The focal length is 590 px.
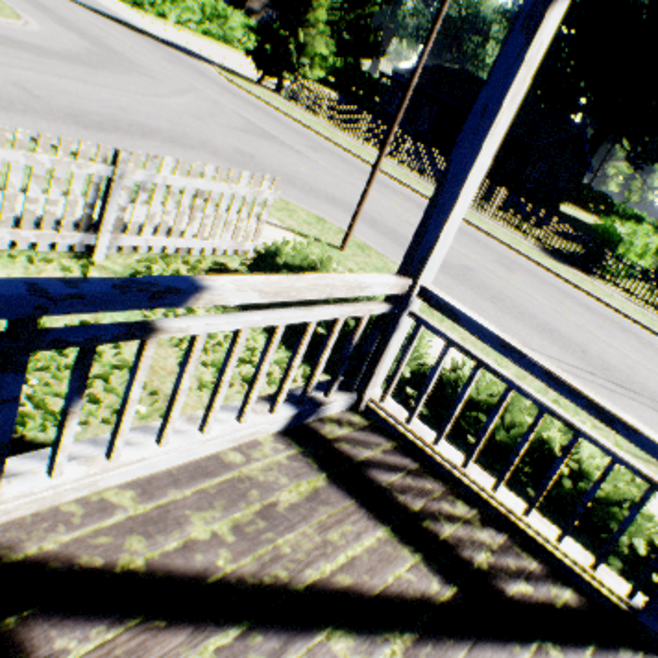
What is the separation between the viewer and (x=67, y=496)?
9.32 feet

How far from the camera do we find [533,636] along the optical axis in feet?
9.81

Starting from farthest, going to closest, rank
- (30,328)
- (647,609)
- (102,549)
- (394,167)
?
(394,167)
(647,609)
(102,549)
(30,328)

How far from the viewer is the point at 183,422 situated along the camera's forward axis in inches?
137

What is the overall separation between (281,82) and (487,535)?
30336mm

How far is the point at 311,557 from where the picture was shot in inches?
118

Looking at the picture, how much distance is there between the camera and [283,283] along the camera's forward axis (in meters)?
3.09

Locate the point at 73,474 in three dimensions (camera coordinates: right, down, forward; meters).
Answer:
(-1.10, 0.64, 2.83)

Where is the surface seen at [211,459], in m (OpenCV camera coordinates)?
(-0.62, 0.72, 3.41)

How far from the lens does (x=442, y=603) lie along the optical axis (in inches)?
118

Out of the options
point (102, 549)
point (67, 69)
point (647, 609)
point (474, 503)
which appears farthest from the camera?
point (67, 69)

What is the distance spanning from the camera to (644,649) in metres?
3.17

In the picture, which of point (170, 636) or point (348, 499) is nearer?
point (170, 636)

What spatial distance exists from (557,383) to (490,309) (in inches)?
343

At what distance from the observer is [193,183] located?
25.1ft

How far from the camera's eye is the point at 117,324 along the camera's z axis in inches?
102

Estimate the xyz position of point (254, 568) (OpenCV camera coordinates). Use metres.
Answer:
(-0.33, 1.12, 2.84)

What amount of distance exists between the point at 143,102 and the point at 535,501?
49.3ft

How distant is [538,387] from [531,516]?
5372 millimetres

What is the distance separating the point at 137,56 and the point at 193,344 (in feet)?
72.9

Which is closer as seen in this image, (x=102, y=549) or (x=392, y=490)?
(x=102, y=549)

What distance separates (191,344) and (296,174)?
1336cm
